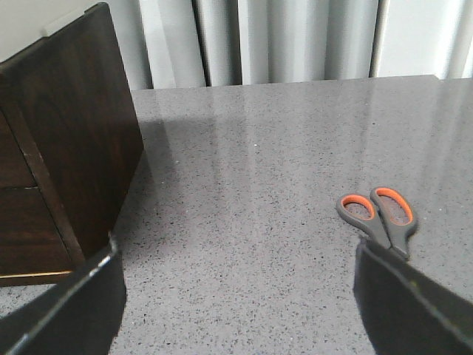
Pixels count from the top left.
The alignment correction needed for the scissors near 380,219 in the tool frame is 15.0cm right and 11.1cm down.
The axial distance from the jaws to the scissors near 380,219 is 23.7cm.
